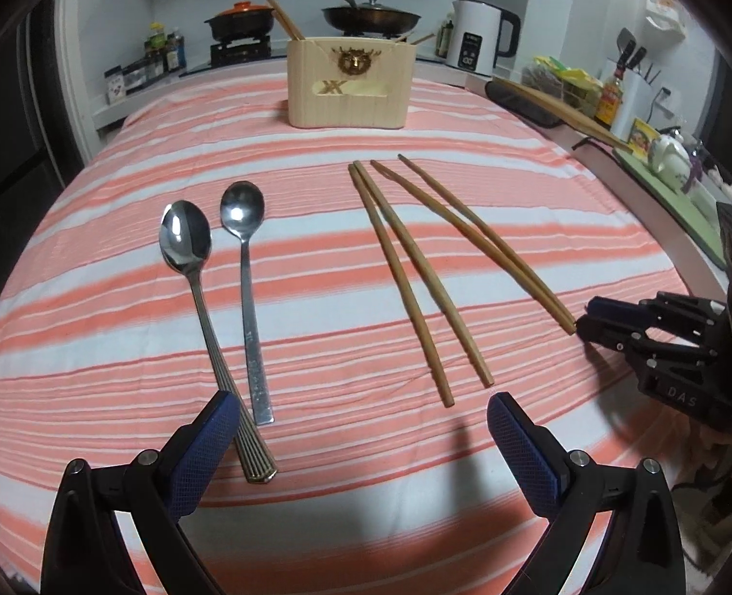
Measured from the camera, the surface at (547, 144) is 16.1 inches away.
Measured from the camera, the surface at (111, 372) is 4.9 inches away.
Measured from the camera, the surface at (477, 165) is 12.1 inches away.
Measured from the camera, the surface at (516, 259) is 8.2 inches away.
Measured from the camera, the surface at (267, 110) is 15.3 inches away.
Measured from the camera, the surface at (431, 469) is 4.5 inches away.
